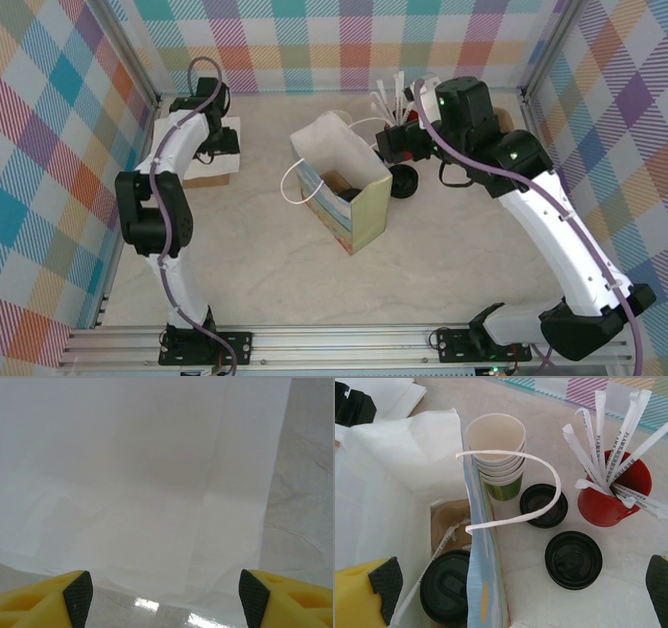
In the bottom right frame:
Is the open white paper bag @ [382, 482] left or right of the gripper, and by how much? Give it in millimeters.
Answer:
172 mm to the left to line up with the open white paper bag @ [382, 482].
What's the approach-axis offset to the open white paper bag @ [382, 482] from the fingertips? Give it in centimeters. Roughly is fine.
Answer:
About 20 cm along the axis.
